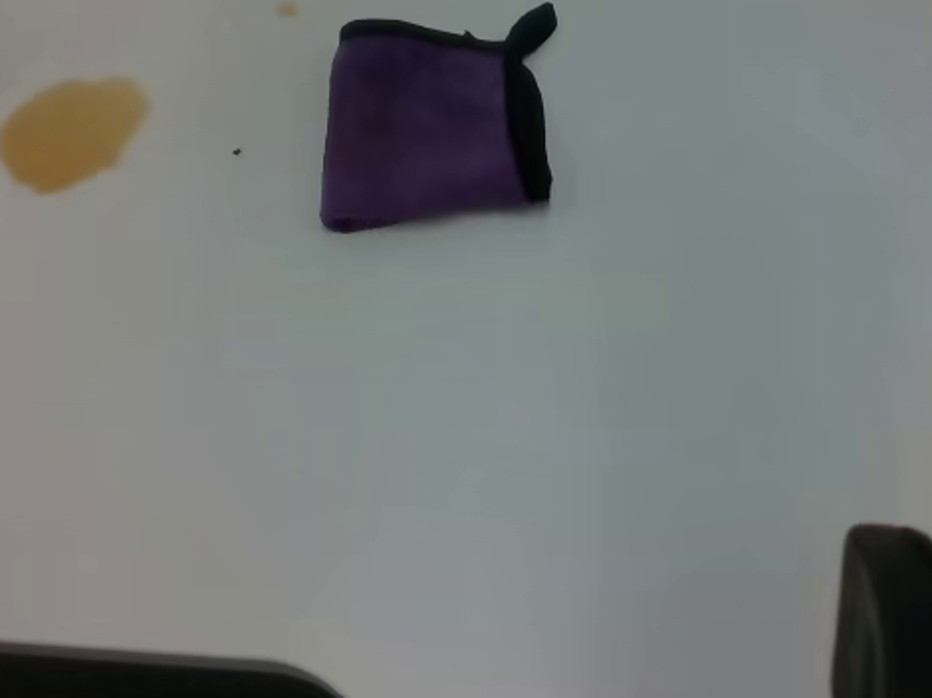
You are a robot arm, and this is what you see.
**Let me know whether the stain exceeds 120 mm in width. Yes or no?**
No.

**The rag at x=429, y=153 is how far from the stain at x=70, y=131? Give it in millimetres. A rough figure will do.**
About 178 mm.

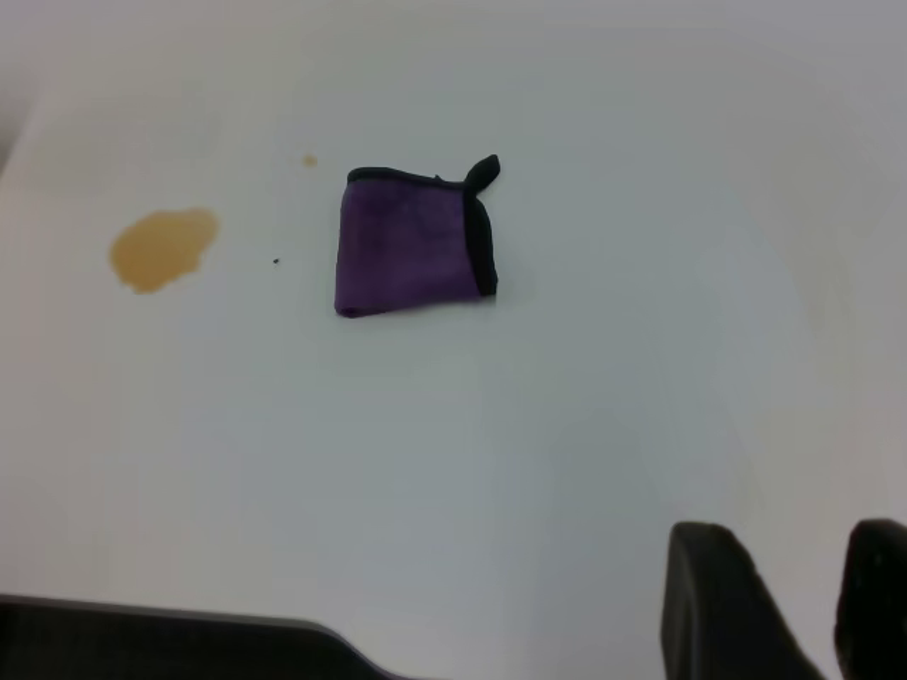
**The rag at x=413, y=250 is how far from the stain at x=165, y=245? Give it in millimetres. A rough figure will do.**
About 175 mm.

